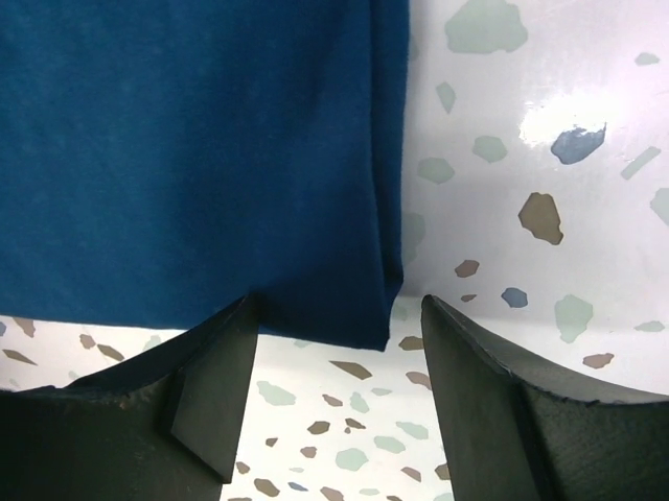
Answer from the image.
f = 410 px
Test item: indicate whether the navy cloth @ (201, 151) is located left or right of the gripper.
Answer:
Left.
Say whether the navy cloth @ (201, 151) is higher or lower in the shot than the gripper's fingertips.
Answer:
Higher.
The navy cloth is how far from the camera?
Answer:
119 millimetres.
